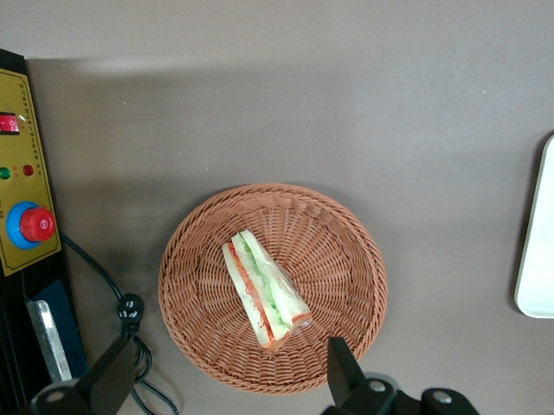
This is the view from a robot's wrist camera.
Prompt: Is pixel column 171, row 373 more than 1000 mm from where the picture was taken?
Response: No

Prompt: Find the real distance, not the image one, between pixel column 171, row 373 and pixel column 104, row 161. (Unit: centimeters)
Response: Roughly 33.4 cm

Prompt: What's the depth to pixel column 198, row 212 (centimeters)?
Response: Roughly 41.0 cm

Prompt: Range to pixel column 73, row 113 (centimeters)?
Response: Roughly 44.1 cm

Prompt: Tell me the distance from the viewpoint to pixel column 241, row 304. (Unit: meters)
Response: Roughly 0.473 m

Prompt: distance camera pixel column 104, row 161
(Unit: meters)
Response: Roughly 0.452 m

